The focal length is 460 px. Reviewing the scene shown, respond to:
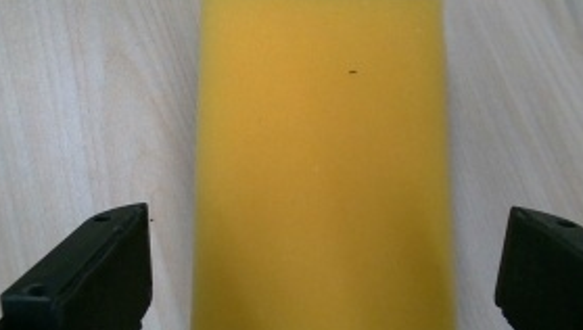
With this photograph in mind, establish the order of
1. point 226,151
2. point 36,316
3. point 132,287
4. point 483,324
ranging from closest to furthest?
1. point 36,316
2. point 132,287
3. point 226,151
4. point 483,324

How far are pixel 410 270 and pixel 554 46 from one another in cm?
11.0

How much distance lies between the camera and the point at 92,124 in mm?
156

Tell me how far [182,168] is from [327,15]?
0.07 meters

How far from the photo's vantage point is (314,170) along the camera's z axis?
0.400 feet

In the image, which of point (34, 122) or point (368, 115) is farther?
point (34, 122)

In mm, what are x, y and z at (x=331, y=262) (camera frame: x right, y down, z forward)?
(10, 26, 118)

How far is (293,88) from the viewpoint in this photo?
0.13m

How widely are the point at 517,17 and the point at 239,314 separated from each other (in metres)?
0.15

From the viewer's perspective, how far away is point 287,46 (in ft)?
0.42

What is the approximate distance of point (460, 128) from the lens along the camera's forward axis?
0.537 feet

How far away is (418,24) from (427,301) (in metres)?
0.08

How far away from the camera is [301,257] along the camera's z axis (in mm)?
118

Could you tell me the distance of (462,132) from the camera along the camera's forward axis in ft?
0.54

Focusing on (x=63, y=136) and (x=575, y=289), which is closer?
(x=575, y=289)

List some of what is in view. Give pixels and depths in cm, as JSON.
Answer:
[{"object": "sponge", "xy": [324, 174], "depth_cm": 12.2}]

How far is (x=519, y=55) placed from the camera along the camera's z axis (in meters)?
0.17

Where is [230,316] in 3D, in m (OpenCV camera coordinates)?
(-0.016, 0.039, 0.114)
